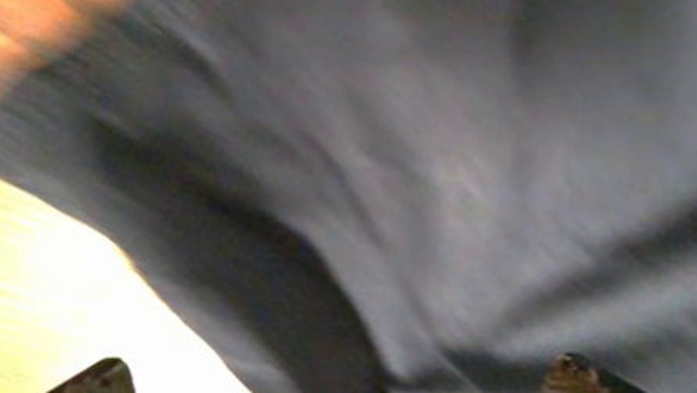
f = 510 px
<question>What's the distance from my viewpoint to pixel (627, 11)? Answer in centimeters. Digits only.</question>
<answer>16.7</answer>
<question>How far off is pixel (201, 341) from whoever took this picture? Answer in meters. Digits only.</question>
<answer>0.184</answer>
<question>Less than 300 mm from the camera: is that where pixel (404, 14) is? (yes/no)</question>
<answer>yes</answer>
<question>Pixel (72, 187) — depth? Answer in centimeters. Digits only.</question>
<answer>16.1</answer>
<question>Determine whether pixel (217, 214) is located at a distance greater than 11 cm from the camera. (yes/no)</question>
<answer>yes</answer>
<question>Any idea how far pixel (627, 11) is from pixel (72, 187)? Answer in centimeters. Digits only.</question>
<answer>18.8</answer>
